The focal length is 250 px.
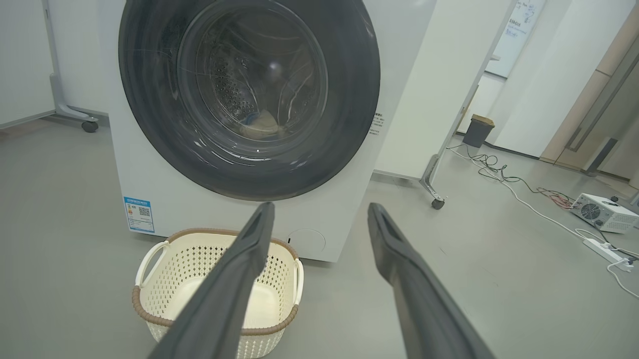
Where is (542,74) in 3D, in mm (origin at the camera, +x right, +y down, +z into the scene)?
(2836, -1278, 3000)

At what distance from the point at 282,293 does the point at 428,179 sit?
1.098 m

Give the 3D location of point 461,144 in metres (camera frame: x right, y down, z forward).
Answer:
(1.754, -0.372, 3.012)

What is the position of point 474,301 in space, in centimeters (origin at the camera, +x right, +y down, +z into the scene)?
(48.6, 40.0, 75.6)

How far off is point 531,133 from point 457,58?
10.712 feet

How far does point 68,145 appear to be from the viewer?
988mm

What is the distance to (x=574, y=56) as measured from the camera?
2.890 m

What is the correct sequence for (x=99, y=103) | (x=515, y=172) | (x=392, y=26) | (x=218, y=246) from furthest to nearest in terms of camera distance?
(x=515, y=172), (x=99, y=103), (x=218, y=246), (x=392, y=26)

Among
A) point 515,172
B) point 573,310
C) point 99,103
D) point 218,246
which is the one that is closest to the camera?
point 218,246

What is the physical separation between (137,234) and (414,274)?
82.1 cm

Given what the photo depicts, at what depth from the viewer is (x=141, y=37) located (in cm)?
40.7

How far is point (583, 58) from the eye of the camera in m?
2.896

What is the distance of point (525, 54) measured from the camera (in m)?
3.165

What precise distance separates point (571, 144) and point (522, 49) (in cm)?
158.9

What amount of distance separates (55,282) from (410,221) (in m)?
1.149

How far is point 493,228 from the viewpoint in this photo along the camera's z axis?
1235 mm

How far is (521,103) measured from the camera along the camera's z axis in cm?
318.0

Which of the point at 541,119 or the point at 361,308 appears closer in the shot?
the point at 361,308

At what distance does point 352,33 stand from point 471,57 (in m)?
0.984

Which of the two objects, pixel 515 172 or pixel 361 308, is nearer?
pixel 361 308

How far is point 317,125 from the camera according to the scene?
53.0 cm

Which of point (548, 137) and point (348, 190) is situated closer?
point (348, 190)

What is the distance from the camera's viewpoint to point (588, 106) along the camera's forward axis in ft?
10.446
